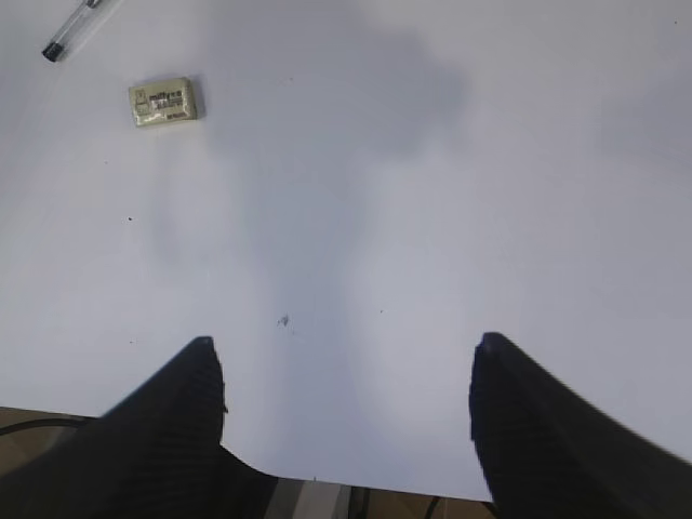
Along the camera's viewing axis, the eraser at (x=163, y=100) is 29 cm out.
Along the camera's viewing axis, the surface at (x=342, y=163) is 30 cm out.
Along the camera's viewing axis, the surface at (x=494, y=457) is 10 cm out.
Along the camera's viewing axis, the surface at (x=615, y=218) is 29 cm out.
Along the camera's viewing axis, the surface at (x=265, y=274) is 31 cm out.
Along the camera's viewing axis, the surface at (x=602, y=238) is 29 cm out.
